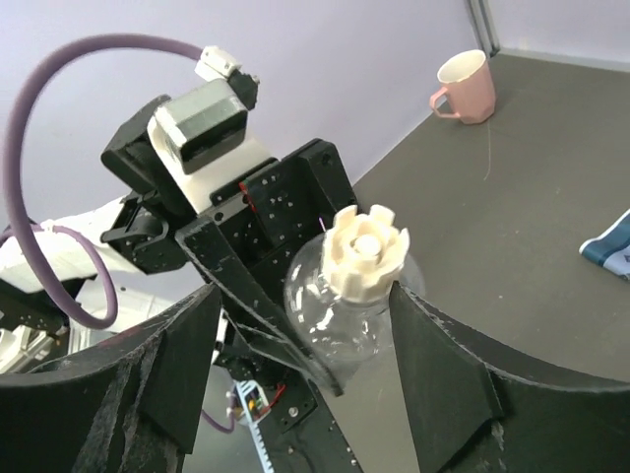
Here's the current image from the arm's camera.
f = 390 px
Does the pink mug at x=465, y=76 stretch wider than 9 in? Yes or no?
no
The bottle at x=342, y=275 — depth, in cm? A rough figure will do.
15
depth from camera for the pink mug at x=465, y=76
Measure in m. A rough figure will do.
0.65
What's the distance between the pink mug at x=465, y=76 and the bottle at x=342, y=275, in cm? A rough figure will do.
63
